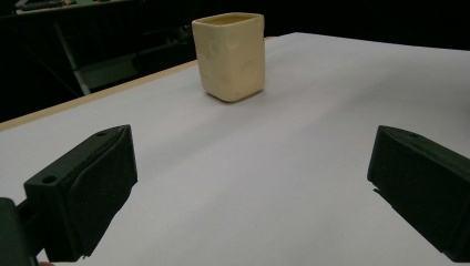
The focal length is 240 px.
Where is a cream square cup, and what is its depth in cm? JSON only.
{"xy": [228, 32], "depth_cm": 30.2}
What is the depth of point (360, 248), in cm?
16.5
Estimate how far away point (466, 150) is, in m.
0.24
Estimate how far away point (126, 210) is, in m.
0.21
